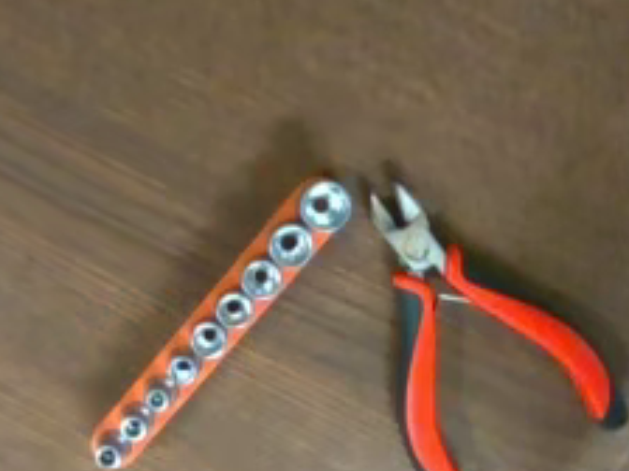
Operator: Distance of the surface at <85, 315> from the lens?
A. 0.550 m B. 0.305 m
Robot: B. 0.305 m
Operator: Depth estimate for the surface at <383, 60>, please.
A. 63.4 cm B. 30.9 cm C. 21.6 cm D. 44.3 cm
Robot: B. 30.9 cm
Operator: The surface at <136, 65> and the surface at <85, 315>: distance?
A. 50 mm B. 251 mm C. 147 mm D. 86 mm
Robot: D. 86 mm
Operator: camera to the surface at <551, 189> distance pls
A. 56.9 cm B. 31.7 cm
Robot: B. 31.7 cm
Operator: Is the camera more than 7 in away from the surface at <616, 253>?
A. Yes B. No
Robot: A. Yes
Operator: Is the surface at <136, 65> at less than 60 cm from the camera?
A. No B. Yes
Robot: B. Yes
